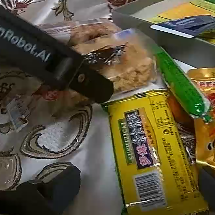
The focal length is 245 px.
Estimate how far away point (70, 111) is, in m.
0.209
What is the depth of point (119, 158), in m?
0.175
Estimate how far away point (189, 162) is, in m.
0.167
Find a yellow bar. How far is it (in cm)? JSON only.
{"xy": [153, 148], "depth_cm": 17.5}
